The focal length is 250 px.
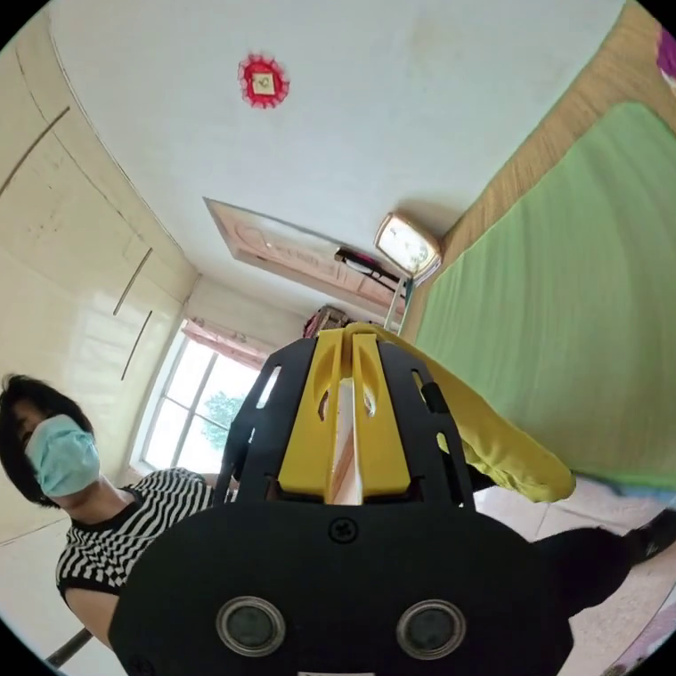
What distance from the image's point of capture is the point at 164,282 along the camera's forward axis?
9.082ft

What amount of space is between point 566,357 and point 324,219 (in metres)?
1.465

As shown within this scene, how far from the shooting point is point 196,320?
3272mm

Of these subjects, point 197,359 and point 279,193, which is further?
point 197,359

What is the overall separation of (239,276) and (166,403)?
227.8cm

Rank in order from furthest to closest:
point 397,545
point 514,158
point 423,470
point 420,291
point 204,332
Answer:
point 204,332 → point 420,291 → point 514,158 → point 423,470 → point 397,545

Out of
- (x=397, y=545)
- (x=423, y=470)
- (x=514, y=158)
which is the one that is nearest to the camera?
(x=397, y=545)

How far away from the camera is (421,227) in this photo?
113.2 centimetres

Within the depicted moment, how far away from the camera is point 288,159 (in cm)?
108.6

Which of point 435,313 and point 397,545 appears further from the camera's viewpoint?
point 435,313

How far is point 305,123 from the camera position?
0.851m

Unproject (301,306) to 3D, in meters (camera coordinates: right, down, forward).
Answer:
(-0.464, -0.393, 3.148)

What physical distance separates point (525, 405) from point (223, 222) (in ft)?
7.737

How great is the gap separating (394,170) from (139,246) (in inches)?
104.20

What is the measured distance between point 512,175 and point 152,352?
4118 millimetres

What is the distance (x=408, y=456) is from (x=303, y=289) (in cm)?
263.5

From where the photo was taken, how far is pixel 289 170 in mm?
1158

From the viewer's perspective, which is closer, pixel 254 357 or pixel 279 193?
pixel 279 193

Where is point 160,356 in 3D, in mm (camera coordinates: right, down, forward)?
(-2656, 279, 3233)

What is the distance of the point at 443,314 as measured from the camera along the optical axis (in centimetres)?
92.4

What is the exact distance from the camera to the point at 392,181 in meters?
1.014

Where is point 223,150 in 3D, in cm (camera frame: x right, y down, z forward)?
(-66.1, -106.0, 110.8)

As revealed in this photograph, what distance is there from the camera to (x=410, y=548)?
0.133 feet
